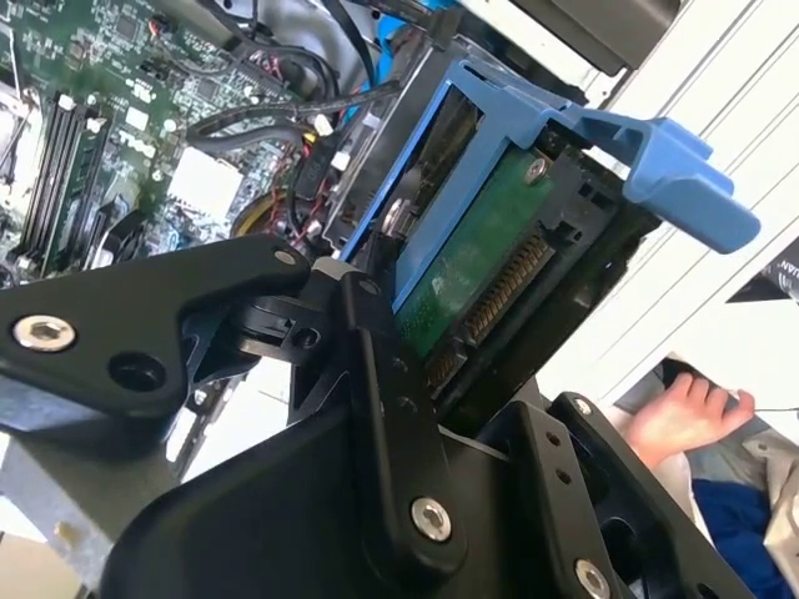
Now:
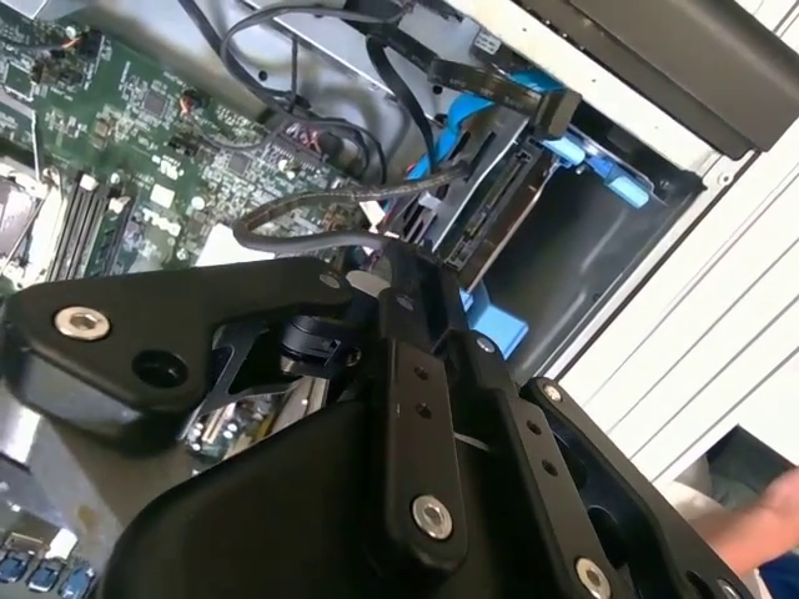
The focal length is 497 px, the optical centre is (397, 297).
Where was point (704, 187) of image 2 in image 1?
[587, 101]
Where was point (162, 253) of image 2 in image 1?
[139, 175]
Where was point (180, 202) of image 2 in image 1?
[154, 125]
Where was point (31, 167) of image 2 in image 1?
[12, 87]
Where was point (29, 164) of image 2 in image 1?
[9, 83]
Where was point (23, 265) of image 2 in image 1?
[9, 182]
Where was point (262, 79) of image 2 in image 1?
[227, 6]
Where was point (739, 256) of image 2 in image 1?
hidden
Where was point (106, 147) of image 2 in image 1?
[82, 70]
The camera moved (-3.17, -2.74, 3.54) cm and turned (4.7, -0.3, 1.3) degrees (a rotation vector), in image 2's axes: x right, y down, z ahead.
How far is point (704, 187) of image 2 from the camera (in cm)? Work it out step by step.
Same point in image 1: (587, 101)
Lens distortion: small
Without the rotation = (587, 101) rotated by (-4.7, 0.3, -1.3) degrees = (581, 142)
Shift in x = 581 - 704 = -123 px
Pixels from centre = 581 - 397 = 184 px
Depth = (focal length · move right - pixels from centre · move ahead) / shift = (497 · (-3.17) - 184 · 3.54) / (-123) = (-1575.49 - 651.36) / (-123) = -2226.85 / (-123) = 18.1 cm
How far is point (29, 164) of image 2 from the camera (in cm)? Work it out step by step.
Same point in image 1: (9, 83)
Lens distortion: small
Without the rotation = (9, 83) rotated by (-4.7, 0.3, -1.3) degrees = (21, 139)
Shift in y = 139 - 164 = -25 px
Pixels from centre = 139 - 297 = -158 px
Depth = (focal length · move down - pixels from centre · move ahead) / shift = (497 · (-2.74) - (-158) · 3.54) / (-25) = (-1361.78 - (-559.32)) / (-25) = -802.46 / (-25) = 32.1 cm
